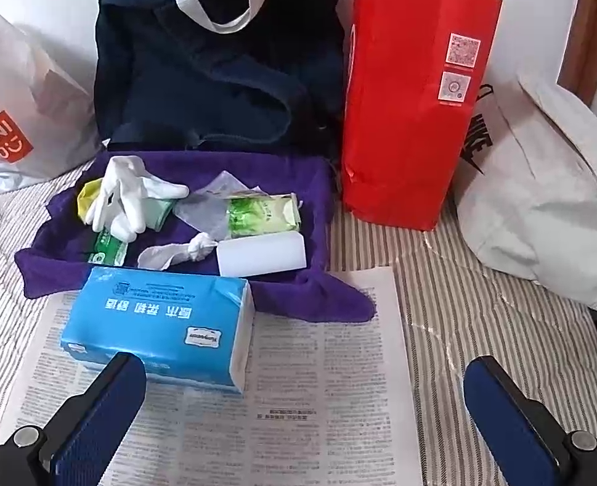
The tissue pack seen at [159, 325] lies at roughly 28 cm from the camera.
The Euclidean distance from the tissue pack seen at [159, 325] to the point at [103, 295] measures 6 cm.
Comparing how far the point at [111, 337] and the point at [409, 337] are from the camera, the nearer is the point at [111, 337].
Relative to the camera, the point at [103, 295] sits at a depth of 29 cm.
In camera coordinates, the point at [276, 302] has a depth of 34 cm.
